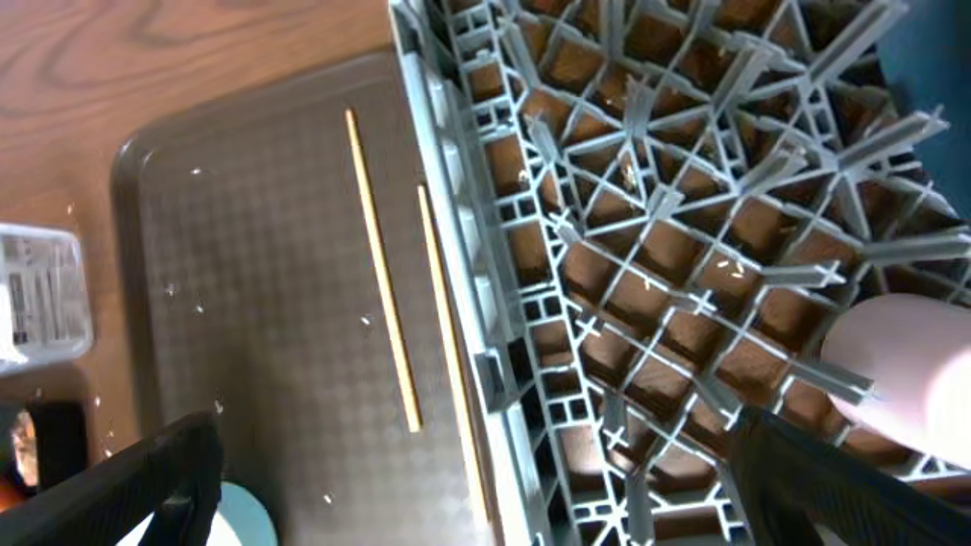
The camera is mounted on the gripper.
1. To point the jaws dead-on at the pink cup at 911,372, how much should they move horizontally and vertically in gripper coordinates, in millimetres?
175 millimeters right, 49 millimeters down
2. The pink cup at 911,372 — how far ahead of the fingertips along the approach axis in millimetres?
93 millimeters
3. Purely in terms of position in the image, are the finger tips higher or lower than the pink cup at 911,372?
lower
